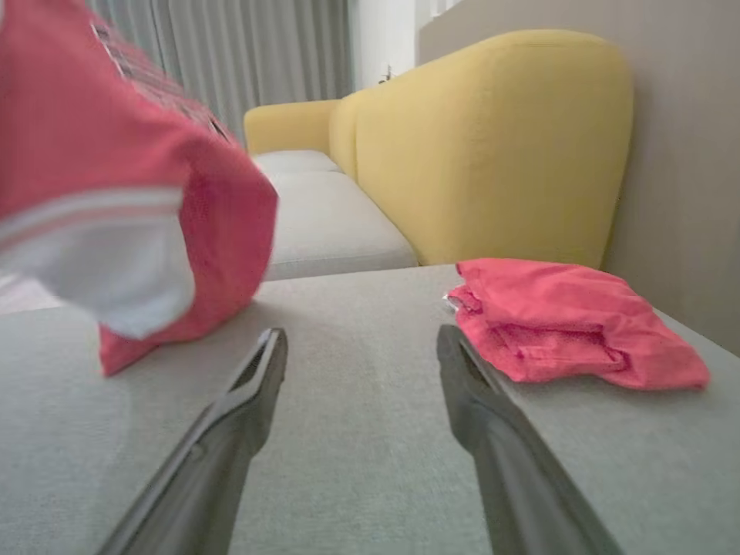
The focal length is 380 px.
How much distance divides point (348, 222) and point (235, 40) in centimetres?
323.6

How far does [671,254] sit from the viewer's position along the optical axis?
2.028ft

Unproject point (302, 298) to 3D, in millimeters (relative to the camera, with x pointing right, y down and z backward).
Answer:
(-75, 24, -416)

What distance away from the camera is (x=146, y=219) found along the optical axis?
21.6 cm

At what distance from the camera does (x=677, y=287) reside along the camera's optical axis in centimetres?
61.2

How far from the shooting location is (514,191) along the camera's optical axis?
63.7 centimetres

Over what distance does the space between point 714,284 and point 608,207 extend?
0.203m

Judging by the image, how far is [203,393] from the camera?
0.271 meters

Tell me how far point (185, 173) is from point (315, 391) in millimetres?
170

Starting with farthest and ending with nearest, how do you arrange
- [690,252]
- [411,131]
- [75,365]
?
1. [411,131]
2. [690,252]
3. [75,365]

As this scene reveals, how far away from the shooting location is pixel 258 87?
3404 mm

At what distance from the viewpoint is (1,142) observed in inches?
7.29

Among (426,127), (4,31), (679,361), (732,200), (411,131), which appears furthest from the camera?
(411,131)

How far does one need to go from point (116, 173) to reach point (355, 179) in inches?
61.39

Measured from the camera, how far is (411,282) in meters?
0.458

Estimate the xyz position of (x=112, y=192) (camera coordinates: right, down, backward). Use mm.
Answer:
(-142, -47, -206)

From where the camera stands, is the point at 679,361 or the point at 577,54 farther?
the point at 577,54

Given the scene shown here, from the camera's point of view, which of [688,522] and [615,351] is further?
[615,351]

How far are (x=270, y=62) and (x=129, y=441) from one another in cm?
375.5

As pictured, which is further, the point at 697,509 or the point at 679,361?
the point at 679,361

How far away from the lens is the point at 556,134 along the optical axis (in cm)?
61.4

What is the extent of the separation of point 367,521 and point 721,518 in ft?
0.615

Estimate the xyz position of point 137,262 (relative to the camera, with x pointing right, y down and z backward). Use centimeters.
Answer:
(-14.1, -0.9, -22.5)
